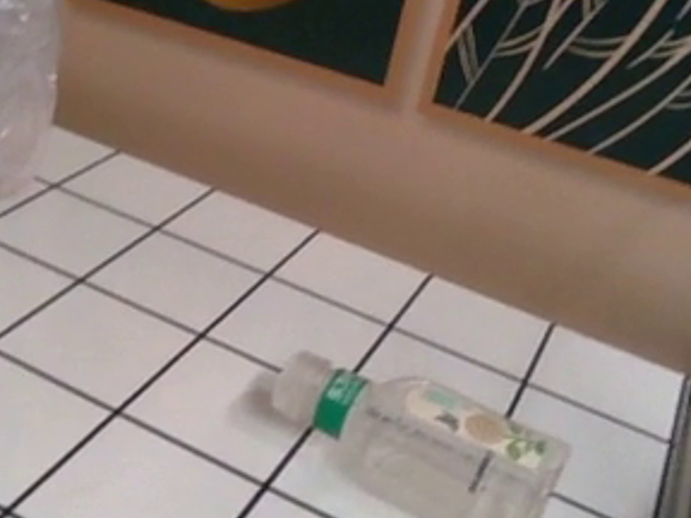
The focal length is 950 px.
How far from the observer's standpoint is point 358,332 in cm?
67.7

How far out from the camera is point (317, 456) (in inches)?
21.79

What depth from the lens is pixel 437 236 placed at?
0.83m

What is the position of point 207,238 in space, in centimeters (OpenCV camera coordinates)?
(-11.0, -1.6, 74.5)

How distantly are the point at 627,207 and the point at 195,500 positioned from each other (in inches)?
16.86

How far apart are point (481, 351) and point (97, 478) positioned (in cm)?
30.3

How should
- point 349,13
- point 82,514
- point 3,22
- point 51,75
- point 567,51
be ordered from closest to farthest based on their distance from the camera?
point 3,22 → point 51,75 → point 82,514 → point 567,51 → point 349,13

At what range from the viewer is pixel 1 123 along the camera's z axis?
27.2 cm

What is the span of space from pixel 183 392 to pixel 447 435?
0.17m

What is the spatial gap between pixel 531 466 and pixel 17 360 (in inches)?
12.12

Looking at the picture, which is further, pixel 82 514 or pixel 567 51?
pixel 567 51

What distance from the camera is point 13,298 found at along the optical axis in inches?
24.38

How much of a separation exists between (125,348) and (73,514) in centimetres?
14.7

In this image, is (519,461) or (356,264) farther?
(356,264)

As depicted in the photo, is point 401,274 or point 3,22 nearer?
point 3,22

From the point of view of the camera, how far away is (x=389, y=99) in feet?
2.62

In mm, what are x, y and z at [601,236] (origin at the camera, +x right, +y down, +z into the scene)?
(199, -17, 778)

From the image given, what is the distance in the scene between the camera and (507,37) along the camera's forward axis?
29.40 inches

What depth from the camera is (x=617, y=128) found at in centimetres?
74.2

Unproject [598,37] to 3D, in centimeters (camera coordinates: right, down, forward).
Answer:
(18.1, -16.0, 72.2)

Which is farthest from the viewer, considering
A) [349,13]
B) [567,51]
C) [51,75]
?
[349,13]

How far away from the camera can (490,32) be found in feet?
2.46

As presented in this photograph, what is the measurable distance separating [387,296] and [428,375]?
0.10 metres
